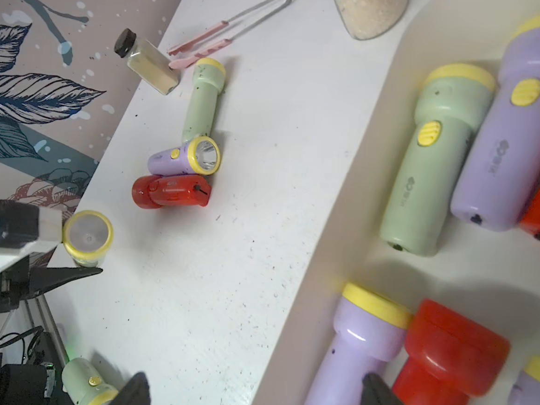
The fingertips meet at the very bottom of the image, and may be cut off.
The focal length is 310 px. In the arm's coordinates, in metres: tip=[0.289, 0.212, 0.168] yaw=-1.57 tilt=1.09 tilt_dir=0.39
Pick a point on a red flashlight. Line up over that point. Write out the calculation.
Red flashlight: at (157, 191)
Spot straight below the gripper: (395, 393)
Error right in the image ≈ -0.249 m
Error up in the image ≈ 0.215 m
Image right, in the arm's axes = (cos(yaw), sin(yaw)) = (cos(-1.57), sin(-1.57)) = (0.001, -1.000)
Image up, in the arm's axes = (-sin(yaw), cos(yaw)) = (1.000, 0.001)
Move = error right * image right + error up * image up = -0.249 * (0.001, -1.000) + 0.215 * (1.000, 0.001) = (0.215, 0.249) m
Target = tip + move = (0.289, 0.212) + (0.215, 0.249) = (0.504, 0.461) m
Distance to move = sqrt(0.215^2 + 0.249^2) = 0.329 m
Lined up before moving (within 0.02 m)? 0.329 >= 0.02, so no
